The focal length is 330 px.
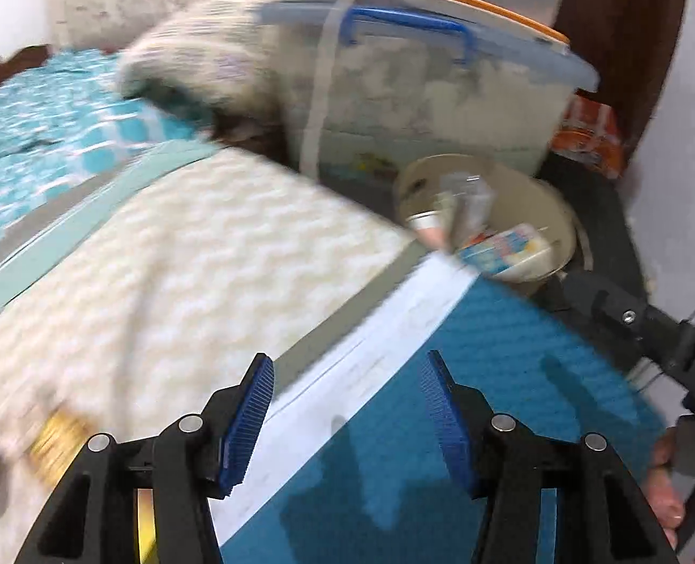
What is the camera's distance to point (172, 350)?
7.99 inches

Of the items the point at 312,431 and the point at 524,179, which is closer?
the point at 312,431

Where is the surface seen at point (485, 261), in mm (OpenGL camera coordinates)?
(142, 21, -319)

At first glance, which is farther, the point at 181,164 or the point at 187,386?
the point at 181,164

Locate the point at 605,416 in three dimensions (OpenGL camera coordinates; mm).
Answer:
(185, -97, -168)

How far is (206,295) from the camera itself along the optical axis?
23.6 centimetres

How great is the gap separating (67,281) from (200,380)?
201mm

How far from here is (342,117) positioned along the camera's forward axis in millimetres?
421

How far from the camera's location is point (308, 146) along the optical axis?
362 millimetres

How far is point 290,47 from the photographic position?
36.9 cm

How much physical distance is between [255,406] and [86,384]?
0.19 metres

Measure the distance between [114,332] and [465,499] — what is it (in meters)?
0.27

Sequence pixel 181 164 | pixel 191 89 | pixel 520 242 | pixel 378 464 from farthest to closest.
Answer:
pixel 191 89 → pixel 181 164 → pixel 520 242 → pixel 378 464

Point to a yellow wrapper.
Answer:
[53, 443]

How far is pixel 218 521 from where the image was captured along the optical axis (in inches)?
5.31

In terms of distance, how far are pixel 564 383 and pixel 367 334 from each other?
0.15 meters

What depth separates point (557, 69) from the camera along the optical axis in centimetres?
26.7

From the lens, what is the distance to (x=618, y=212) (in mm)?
664
